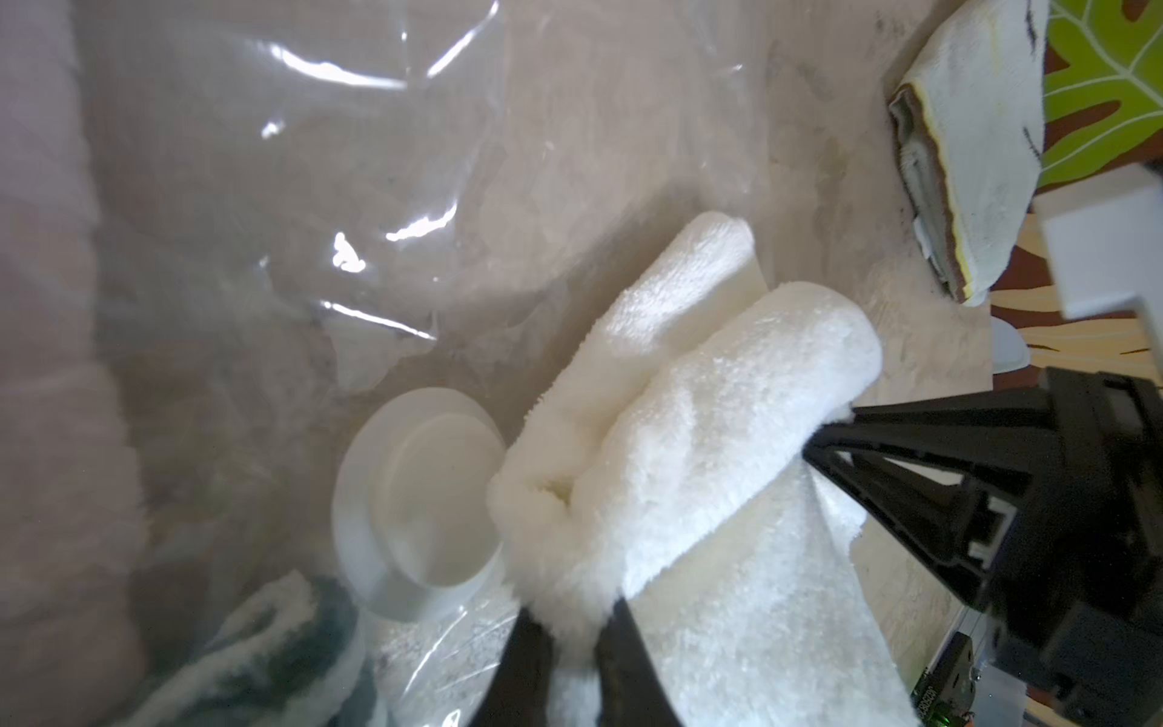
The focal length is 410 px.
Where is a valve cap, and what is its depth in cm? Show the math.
Pixel: (421, 503)
Opposite edges: (414, 622), (420, 389)
Size in the image = sqrt((420 - 414)^2 + (622 - 389)^2) = 233 px
Actual size: about 6.7 cm
Distance = focal length * actual size / size in the image = 410 * 6.7 / 233 = 11.8 cm
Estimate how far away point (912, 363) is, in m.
0.311
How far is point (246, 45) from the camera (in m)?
0.099
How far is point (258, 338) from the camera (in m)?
0.102
